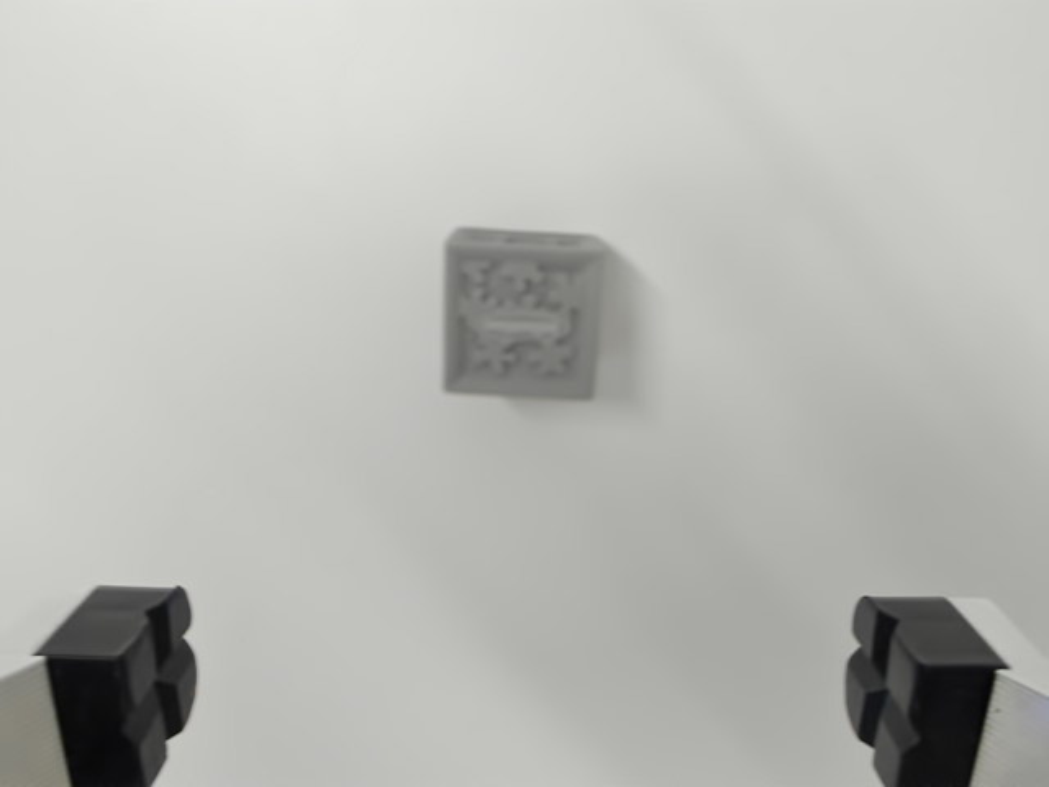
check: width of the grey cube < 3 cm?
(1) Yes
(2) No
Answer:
2
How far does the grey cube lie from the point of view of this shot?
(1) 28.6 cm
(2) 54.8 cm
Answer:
1
